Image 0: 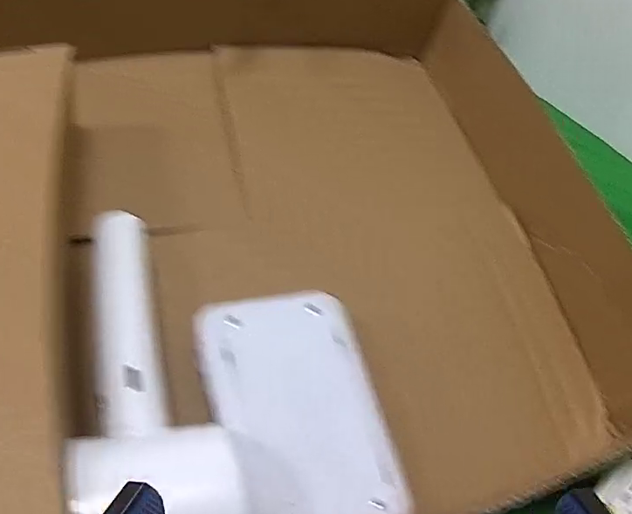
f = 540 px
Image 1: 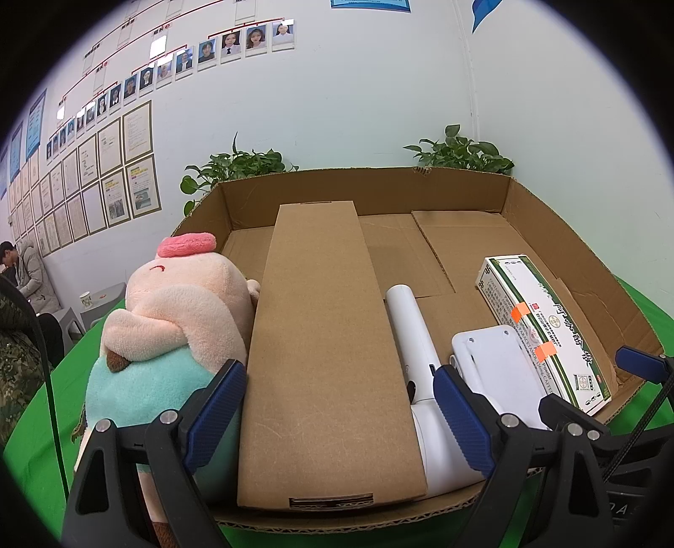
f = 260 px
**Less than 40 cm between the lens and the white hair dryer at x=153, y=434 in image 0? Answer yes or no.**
yes

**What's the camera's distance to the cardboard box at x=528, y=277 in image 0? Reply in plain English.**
The depth of the cardboard box at x=528, y=277 in image 0 is 28.4 cm.

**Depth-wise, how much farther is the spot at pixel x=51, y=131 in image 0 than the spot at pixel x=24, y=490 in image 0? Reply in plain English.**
Seen from the camera, the spot at pixel x=51, y=131 in image 0 lies further off than the spot at pixel x=24, y=490 in image 0 by about 8.7 cm.

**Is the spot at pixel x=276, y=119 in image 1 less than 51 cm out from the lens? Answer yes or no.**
no

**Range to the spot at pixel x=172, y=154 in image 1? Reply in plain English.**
The camera depth at the spot at pixel x=172, y=154 in image 1 is 101.0 cm.

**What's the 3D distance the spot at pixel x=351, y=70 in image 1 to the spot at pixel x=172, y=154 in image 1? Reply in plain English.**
The estimated distance from the spot at pixel x=172, y=154 in image 1 to the spot at pixel x=351, y=70 in image 1 is 98.1 cm.

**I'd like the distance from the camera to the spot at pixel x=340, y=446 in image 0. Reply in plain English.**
The camera depth at the spot at pixel x=340, y=446 in image 0 is 19.3 cm.

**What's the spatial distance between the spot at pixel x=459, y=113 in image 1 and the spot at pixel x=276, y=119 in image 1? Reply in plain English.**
The segment joining the spot at pixel x=459, y=113 in image 1 and the spot at pixel x=276, y=119 in image 1 has a length of 86.4 cm.

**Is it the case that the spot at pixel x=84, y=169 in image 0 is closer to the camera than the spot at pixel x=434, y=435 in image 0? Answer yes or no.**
no

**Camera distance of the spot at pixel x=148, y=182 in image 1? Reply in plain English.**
The camera sees the spot at pixel x=148, y=182 in image 1 at a depth of 109.5 cm.

